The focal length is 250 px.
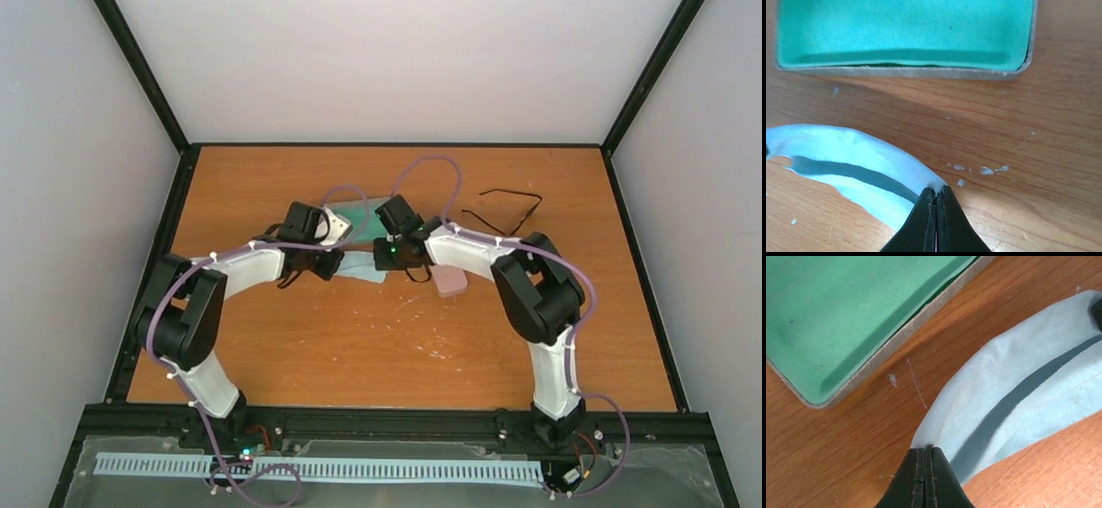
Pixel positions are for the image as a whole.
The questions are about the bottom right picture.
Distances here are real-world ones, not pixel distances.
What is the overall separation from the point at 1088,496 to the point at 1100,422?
3.9cm

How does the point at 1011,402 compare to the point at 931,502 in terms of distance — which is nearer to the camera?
the point at 931,502

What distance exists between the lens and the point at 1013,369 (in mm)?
123

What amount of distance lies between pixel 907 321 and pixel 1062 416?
0.095 meters

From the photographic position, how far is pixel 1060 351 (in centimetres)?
12.4

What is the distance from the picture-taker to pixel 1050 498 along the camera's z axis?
0.136 m

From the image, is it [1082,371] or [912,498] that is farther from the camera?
[1082,371]

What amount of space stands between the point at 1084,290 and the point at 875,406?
0.141m

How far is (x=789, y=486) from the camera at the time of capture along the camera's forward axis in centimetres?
12.6

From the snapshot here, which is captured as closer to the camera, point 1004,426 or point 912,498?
point 912,498

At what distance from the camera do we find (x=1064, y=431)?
14.2 centimetres

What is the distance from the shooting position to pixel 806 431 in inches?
5.13

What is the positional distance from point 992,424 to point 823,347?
3.89 inches

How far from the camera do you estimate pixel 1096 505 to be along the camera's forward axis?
137 millimetres

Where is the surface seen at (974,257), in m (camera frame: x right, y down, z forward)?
(0.021, -0.067, 0.134)

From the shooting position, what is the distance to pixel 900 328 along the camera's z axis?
0.414 feet

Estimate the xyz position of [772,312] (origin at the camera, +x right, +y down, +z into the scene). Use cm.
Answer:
(-9.2, -3.9, 13.7)
